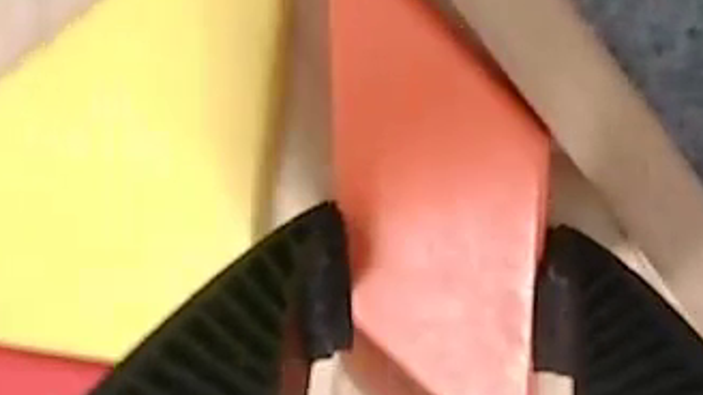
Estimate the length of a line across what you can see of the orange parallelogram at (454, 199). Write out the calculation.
Physical size ≈ 2.5 cm
Opposite edges: (341, 204), (546, 196)
Size in pixels = √((546 - 341)² + (204 - 196)²) = 205 px
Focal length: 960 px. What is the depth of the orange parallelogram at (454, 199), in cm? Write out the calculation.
Distance from the camera = focal length · physical size / size in pixels = 960 · 2.5 / 205 = 11.7 cm
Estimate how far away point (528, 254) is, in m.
0.12
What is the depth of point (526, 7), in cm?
10.8
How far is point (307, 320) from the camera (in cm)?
11.0
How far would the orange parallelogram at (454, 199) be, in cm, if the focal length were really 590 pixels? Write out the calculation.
Distance from the camera = focal length · physical size / size in pixels = 590 · 2.5 / 205 = 7.2 cm
